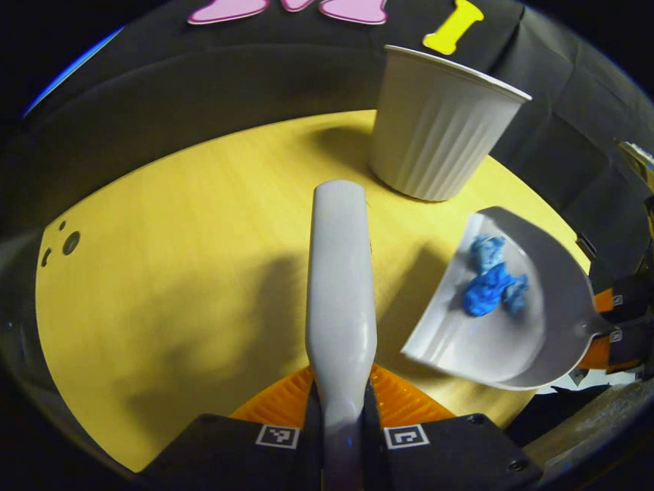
(1) Depth reading at the spot at pixel <232, 135>?
Solution: 17.0 in
(2) Please compare the spot at pixel <357, 214> and the spot at pixel <417, 405> and say which is nearer to the camera.
Solution: The spot at pixel <417, 405>
(3) How far is the spot at pixel <294, 240> from where the picture was taken?
Solution: 11.8 in
(4) Is the distance from the camera to the spot at pixel <232, 195> smaller than the distance from the camera to the spot at pixel <542, 211>? True or false?
Solution: True
(5) Checking: how far is the spot at pixel <262, 91> from my camera right now?
Solution: 13.0 in
